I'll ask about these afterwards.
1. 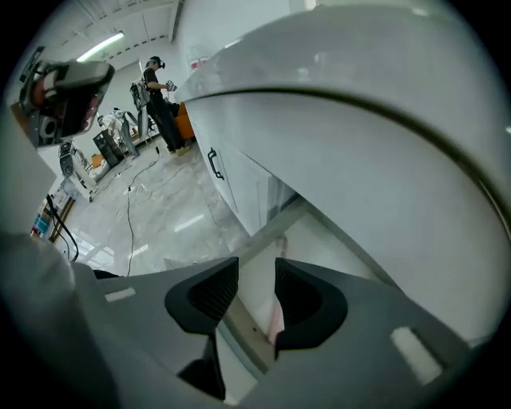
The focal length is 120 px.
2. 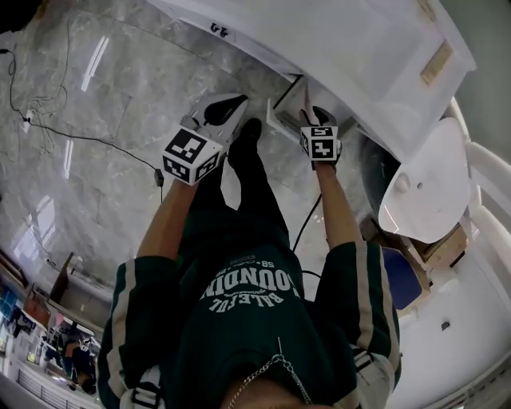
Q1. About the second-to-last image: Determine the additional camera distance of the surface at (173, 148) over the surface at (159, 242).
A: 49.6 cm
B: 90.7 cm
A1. B: 90.7 cm

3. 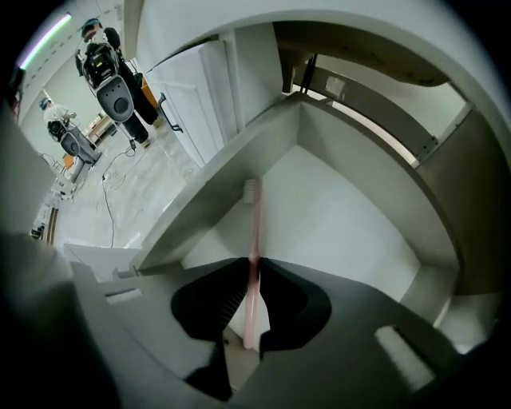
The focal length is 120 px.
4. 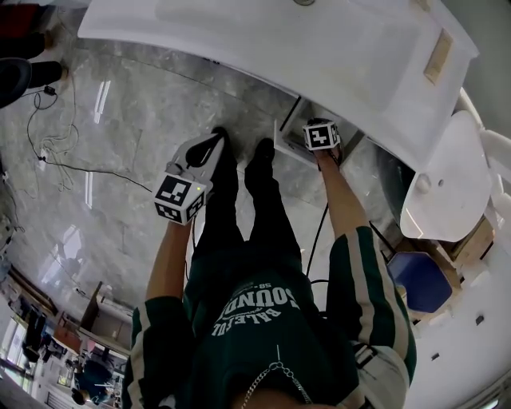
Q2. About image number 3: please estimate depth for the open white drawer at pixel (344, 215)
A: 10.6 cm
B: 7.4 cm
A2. A: 10.6 cm

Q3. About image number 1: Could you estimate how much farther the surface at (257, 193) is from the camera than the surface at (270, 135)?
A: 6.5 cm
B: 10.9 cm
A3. B: 10.9 cm

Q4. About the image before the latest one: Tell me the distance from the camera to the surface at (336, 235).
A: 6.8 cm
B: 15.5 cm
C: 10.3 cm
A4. C: 10.3 cm

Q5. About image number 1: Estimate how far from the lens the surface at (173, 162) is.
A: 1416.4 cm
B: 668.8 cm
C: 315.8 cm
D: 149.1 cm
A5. D: 149.1 cm

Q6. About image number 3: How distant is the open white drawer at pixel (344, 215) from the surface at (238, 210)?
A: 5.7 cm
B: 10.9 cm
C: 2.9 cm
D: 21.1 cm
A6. B: 10.9 cm

